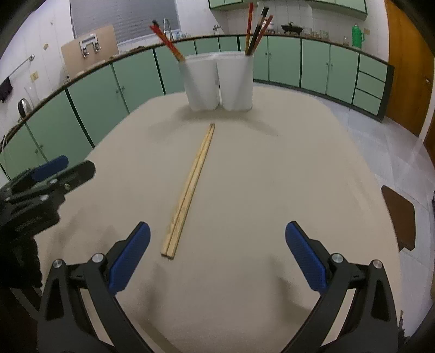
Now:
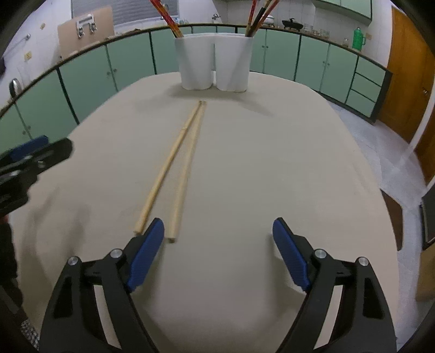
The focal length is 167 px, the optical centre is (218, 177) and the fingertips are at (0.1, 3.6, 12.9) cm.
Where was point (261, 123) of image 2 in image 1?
[267, 144]
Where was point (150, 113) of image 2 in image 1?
[162, 138]
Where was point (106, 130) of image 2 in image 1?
[122, 155]
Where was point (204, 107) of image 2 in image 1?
[213, 130]
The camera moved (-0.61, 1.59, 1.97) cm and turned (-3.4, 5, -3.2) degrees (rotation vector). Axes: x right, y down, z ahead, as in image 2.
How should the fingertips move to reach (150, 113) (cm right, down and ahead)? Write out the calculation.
Same point in image 1: (162, 138)
Lens distortion: too large to triangulate
Depth ~ 26.0 cm
Right of the camera ~ -11.8 cm
Down from the camera ~ -11.3 cm
From the fingertips = (right, down, depth) - fingertips = (-11.8, -11.3, 26.0) - (0.1, 3.6, 12.9) = (-11.9, -14.9, 13.1) cm
Would closing now pinch that exact spot? no
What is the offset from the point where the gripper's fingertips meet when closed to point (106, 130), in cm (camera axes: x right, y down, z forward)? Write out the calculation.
Same point in image 1: (122, 155)
Lens distortion: too large to triangulate
Depth ~ 23.9 cm
Right of the camera ~ -19.9 cm
Down from the camera ~ -8.5 cm
From the fingertips = (right, down, depth) - fingertips = (-19.9, -8.5, 23.9) - (0.1, 3.6, 12.9) = (-20.0, -12.1, 11.0) cm
Would closing now pinch that exact spot? no
